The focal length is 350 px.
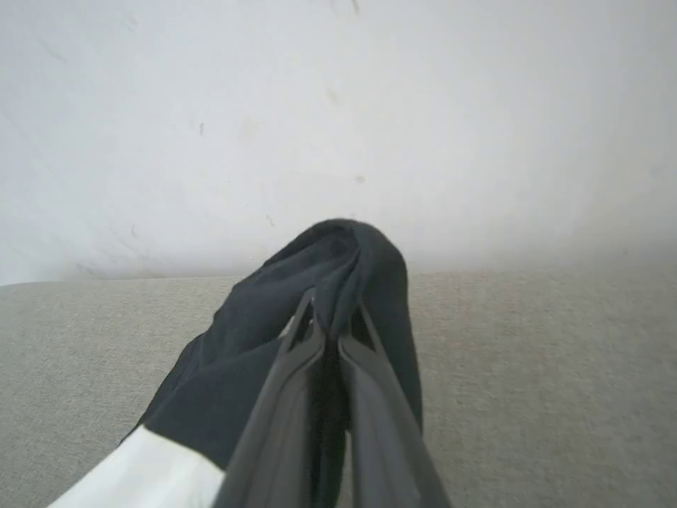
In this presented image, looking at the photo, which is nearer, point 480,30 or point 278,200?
point 480,30

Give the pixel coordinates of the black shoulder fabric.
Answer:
(334, 271)

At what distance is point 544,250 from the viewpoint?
0.378 m

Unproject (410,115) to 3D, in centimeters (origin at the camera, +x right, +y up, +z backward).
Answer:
(6.2, 12.0, -30.2)

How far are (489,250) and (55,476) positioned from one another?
436mm

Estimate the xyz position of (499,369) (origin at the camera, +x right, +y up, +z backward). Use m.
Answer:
(0.110, -0.079, -0.241)

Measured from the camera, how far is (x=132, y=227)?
1.617 feet

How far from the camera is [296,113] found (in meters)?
0.320

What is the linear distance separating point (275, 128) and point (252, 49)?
71mm

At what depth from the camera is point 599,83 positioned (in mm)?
257

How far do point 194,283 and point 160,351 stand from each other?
0.102m

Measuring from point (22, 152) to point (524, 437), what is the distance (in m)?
0.606

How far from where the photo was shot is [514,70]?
26.3 cm

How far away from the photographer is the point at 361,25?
0.852ft

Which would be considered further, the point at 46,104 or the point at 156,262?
the point at 156,262

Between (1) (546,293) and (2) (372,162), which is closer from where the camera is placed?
(1) (546,293)

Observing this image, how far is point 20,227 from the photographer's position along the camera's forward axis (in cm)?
54.9

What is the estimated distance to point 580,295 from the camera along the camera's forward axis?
0.279 metres
